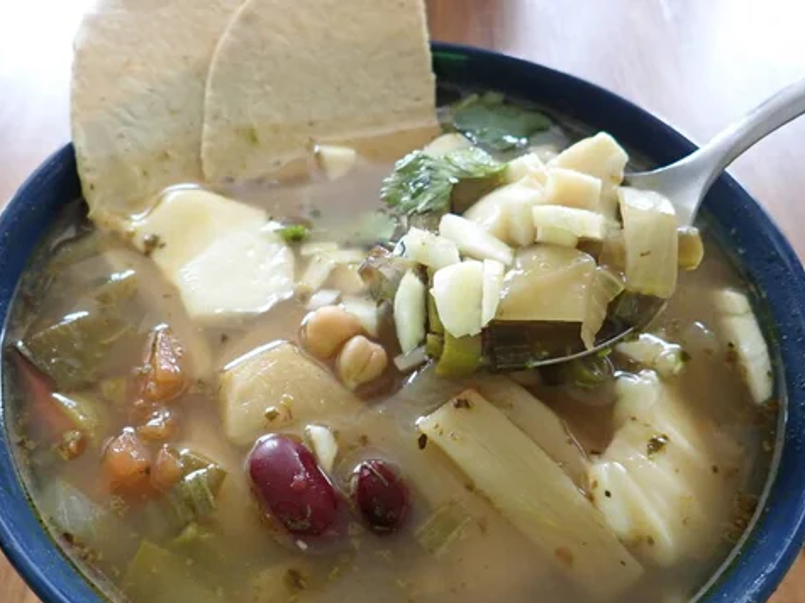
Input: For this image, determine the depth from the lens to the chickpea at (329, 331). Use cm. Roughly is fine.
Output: About 26 centimeters
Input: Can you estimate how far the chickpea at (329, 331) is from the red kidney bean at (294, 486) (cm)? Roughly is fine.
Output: About 4 centimeters
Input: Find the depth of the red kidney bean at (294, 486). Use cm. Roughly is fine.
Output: About 23 centimeters
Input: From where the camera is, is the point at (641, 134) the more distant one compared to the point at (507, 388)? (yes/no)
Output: Yes
